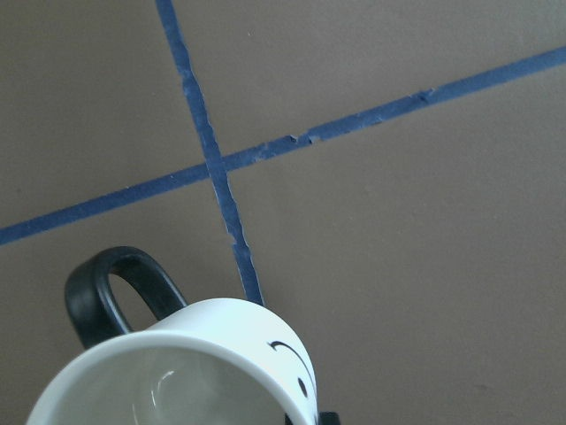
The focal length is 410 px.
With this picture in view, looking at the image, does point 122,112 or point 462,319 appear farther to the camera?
point 122,112

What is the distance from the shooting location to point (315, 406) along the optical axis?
0.14 m

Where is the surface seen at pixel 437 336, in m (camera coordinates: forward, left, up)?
(0.230, -0.086, -0.069)

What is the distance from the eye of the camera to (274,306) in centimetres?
23.6

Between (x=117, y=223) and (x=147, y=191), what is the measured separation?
0.03 metres

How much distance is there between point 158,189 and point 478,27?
0.21m

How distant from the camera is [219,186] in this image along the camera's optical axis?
0.799 ft

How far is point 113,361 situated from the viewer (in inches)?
5.55

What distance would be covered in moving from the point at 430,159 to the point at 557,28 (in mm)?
108

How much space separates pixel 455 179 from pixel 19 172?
0.26 m

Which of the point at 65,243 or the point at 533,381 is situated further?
the point at 65,243

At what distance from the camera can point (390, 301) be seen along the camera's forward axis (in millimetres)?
233

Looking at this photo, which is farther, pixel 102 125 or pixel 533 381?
pixel 102 125

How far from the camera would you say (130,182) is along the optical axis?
0.811 ft

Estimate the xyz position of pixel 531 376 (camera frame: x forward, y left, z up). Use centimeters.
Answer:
(22.5, -13.7, -8.9)

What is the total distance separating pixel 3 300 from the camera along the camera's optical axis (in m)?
0.25

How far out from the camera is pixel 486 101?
0.779 feet

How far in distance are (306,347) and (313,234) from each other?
0.211 feet

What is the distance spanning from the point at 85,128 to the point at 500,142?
0.25 metres

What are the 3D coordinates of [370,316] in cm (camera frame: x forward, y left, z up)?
(23.3, -4.9, -5.8)

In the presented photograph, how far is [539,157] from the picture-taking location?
23.3 centimetres
